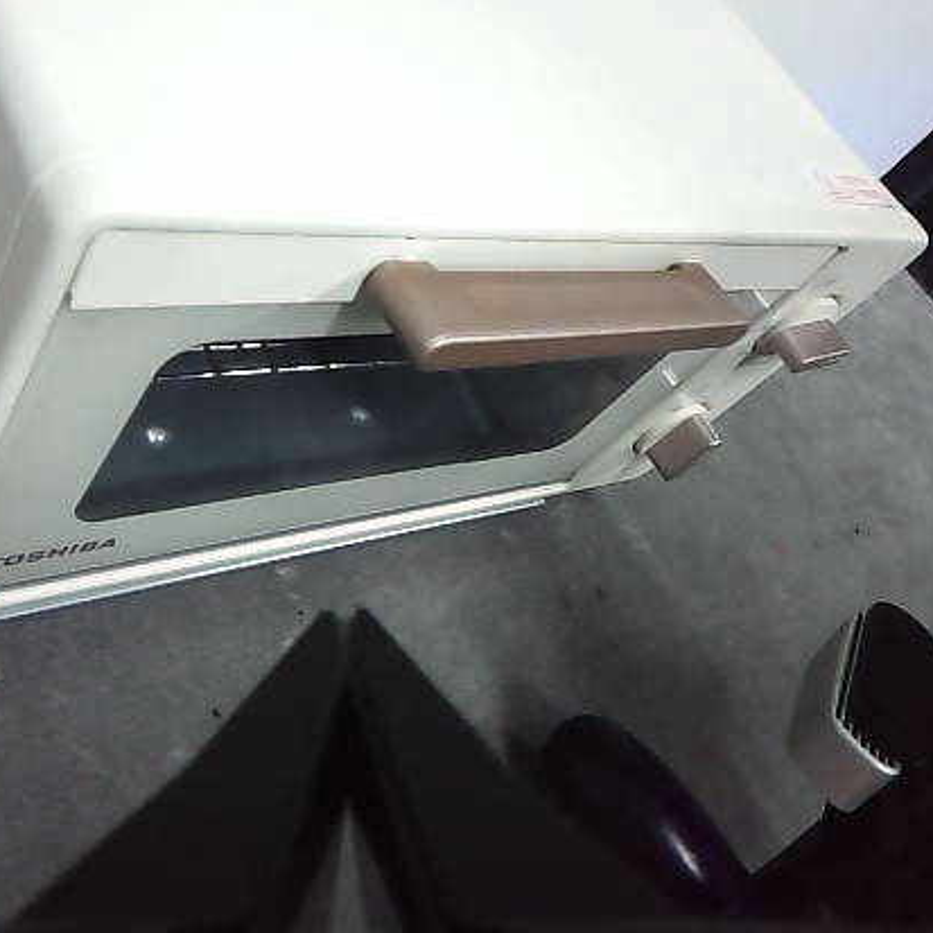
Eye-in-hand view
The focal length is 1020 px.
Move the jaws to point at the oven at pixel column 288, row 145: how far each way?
0.014 meters to the left and 0.042 meters up, roughly.
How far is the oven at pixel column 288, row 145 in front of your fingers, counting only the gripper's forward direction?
Around 0.132 meters to go.
